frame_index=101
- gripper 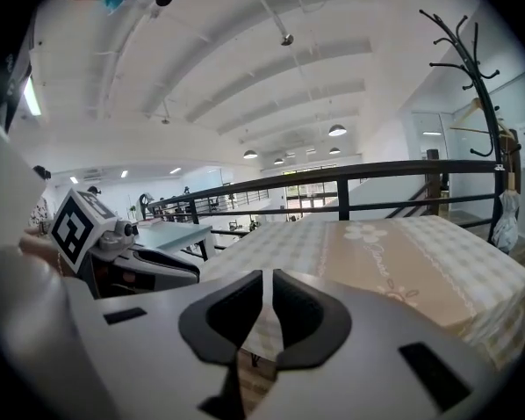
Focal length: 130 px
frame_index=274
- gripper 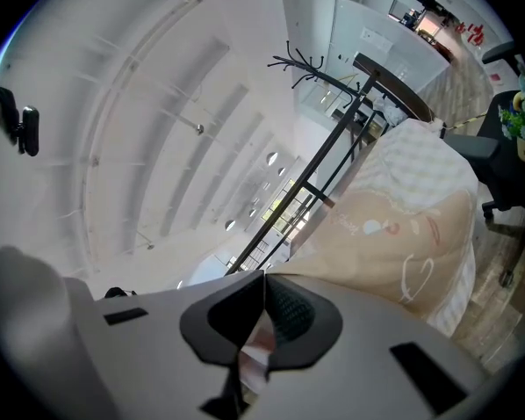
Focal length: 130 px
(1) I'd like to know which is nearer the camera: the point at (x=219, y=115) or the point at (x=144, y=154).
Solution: point at (x=144, y=154)
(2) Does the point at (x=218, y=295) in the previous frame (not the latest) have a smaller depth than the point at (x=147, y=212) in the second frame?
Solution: Yes.
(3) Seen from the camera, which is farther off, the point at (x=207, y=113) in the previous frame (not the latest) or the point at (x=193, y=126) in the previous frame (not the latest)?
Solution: point at (x=193, y=126) in the previous frame (not the latest)
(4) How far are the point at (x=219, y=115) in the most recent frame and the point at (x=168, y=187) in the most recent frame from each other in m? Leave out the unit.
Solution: 2.50
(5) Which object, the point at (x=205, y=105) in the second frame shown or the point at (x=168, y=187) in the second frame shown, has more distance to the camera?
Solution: point at (x=168, y=187) in the second frame shown
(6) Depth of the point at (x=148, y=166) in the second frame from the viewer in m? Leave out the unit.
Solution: 2.35
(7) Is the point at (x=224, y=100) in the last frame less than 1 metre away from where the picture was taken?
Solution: No.
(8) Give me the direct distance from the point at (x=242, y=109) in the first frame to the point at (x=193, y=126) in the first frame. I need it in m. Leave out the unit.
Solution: 1.93
